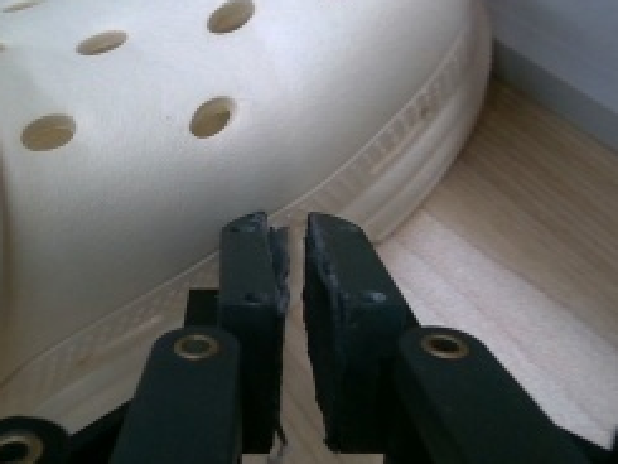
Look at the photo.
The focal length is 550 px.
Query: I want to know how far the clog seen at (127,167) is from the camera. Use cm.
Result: 8.7 centimetres
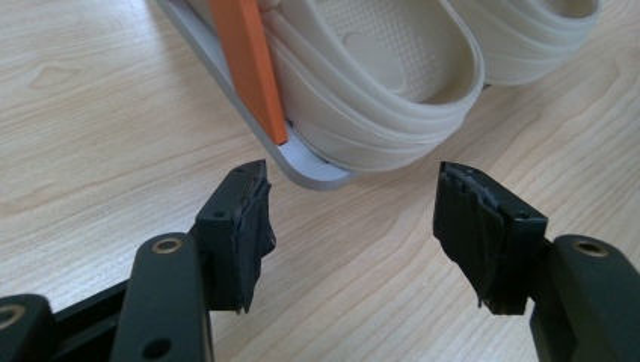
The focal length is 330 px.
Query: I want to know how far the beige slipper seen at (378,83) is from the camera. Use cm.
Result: 12.5 centimetres
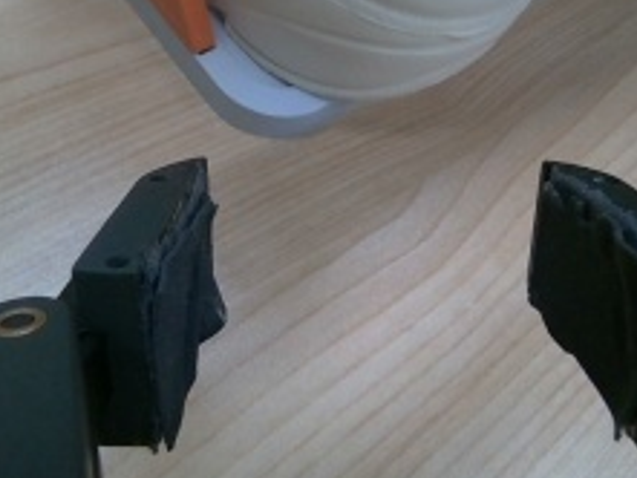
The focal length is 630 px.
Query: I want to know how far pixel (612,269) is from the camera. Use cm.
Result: 8.4 centimetres
